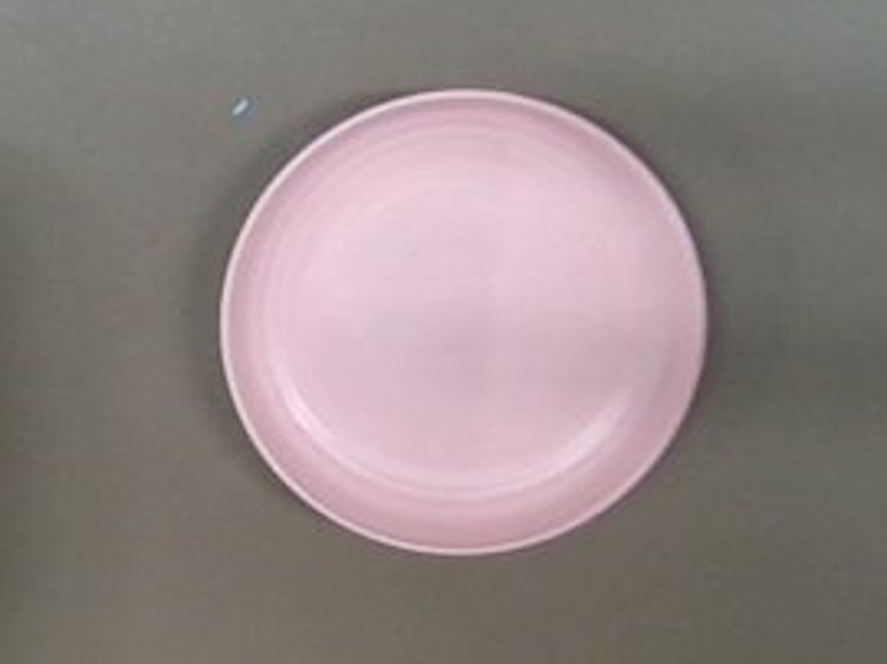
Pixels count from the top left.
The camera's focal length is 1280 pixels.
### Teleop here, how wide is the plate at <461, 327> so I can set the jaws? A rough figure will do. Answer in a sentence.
Width-wise, the plate at <461, 327> comes in at 8 inches.

